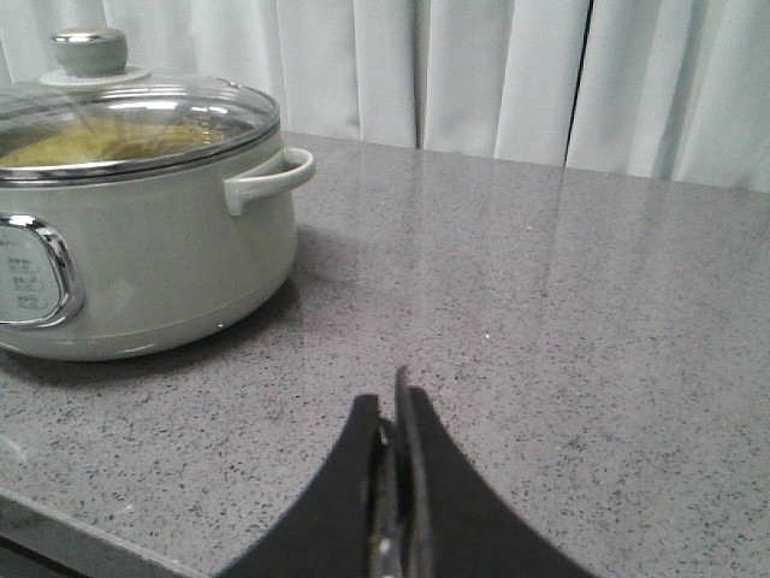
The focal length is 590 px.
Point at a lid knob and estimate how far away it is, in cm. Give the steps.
Pixel: (94, 51)
Opposite edges: (89, 27), (89, 77)
Span in the image = 77 − 27 = 50 px
True span ≈ 3.2 cm
Distance = focal length × true span / span in the image = 590 × 3.2 / 50 = 37.8 cm
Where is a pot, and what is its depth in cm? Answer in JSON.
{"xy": [148, 229], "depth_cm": 34.5}
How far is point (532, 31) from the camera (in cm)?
69.1
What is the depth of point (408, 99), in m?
0.79
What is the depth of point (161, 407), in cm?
36.3
